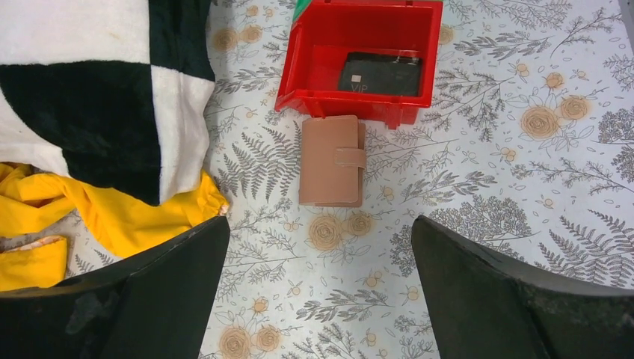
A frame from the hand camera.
<question>Find the dark card. Give the pixel, then the depth in inches. (Use "null" if it's out of view.)</question>
<answer>(381, 73), 15.4 inches</answer>
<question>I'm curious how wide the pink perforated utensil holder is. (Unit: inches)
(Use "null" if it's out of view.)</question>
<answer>null</answer>
<question>Does a 1 inch opening suffice to grasp the card holder across its width? Reply YES or NO. (Use "null" if it's out of view.)</question>
<answer>NO.</answer>
